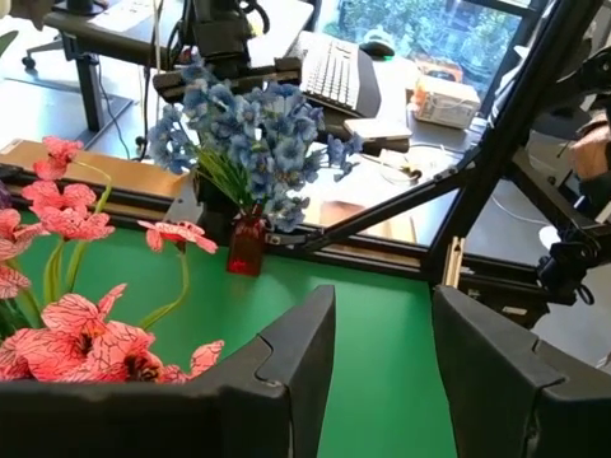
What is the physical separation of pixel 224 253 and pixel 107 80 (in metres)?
2.336

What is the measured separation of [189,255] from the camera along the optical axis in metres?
0.660

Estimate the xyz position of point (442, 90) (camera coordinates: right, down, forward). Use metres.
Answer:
(1.090, -1.100, 3.191)

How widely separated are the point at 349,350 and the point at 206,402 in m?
0.566

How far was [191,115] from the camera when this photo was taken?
45.4cm

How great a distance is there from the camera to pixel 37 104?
7.570 ft

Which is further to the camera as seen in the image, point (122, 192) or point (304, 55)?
point (304, 55)

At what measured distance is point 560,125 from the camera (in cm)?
228.3

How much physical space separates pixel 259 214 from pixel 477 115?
10.518 feet

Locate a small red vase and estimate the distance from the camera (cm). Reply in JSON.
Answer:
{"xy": [246, 244], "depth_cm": 62.1}

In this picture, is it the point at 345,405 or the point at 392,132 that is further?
the point at 392,132

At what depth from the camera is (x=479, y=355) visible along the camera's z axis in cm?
7.2

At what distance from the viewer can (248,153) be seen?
17.49 inches

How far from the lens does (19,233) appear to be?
255 mm

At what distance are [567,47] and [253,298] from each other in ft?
1.672

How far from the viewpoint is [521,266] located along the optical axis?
744 millimetres

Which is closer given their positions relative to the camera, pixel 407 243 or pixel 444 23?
pixel 407 243

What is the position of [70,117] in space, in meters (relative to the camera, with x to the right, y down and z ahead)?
(-1.218, -0.581, 2.275)
